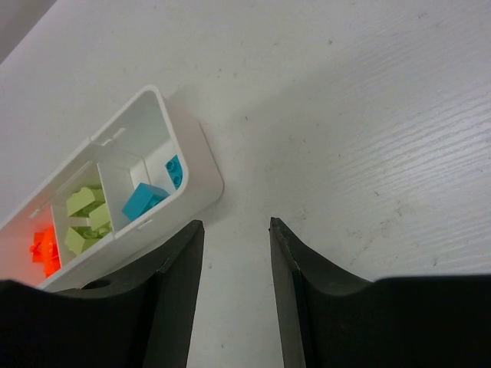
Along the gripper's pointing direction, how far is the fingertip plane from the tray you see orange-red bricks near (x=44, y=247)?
3.4 inches
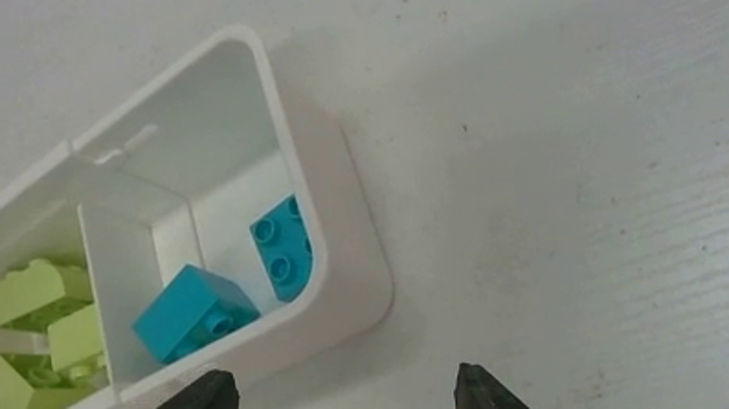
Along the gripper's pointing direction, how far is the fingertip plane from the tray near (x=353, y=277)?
2.3 inches
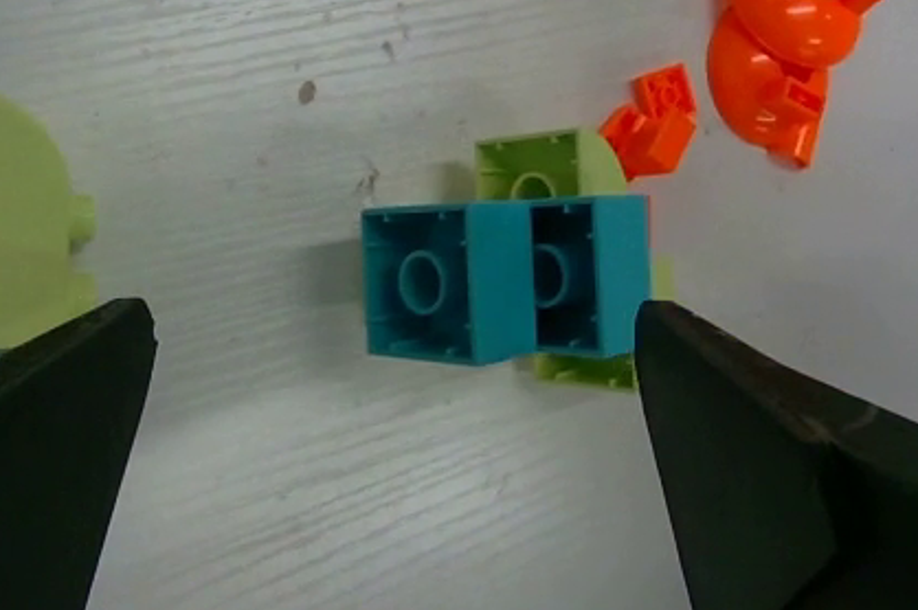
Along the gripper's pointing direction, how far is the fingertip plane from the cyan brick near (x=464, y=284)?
0.7 inches
